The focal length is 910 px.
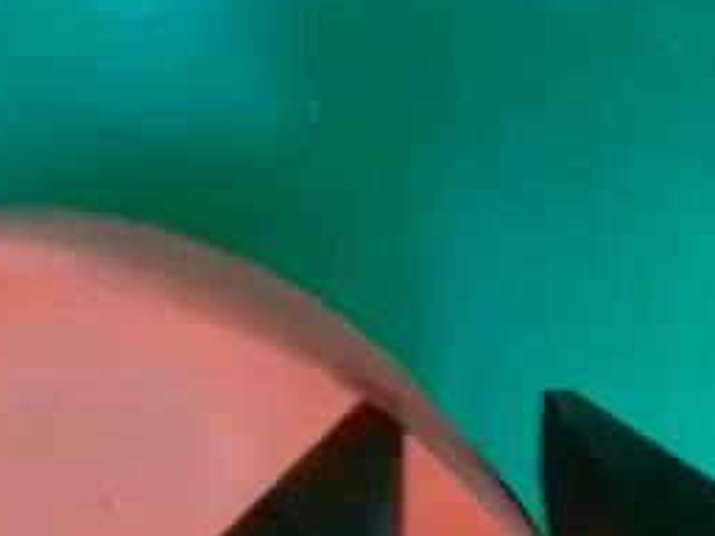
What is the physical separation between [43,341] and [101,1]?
5.5 centimetres

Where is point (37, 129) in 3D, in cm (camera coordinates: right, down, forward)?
(-5.2, -2.3, 15.4)

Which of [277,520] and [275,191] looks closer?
[277,520]

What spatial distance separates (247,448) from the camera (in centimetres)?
15.6

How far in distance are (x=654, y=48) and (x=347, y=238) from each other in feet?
0.205

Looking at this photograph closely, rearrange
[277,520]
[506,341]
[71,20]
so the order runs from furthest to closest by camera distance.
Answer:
[506,341] → [71,20] → [277,520]

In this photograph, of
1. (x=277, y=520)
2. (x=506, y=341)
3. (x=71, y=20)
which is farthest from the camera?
(x=506, y=341)

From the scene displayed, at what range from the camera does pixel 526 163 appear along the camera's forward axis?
161 millimetres

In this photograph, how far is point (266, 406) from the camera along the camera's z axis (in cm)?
15.2

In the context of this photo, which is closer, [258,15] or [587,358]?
[258,15]

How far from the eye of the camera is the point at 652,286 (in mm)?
170

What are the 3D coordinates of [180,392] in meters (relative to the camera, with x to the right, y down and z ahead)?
(-0.029, 0.021, 0.152)

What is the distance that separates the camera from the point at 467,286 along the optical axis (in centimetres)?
16.7

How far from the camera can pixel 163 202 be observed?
0.520 ft

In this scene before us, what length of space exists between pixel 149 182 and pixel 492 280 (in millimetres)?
63

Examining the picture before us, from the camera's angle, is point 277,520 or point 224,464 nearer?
point 277,520

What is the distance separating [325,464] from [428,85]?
0.088m

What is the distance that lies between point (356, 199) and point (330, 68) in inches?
0.89

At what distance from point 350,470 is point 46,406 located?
85 millimetres

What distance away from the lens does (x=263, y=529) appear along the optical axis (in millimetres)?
72

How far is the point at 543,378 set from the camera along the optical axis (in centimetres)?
17.4

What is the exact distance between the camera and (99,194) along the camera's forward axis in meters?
0.157

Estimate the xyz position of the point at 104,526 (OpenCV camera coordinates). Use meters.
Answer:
(-0.044, 0.045, 0.162)
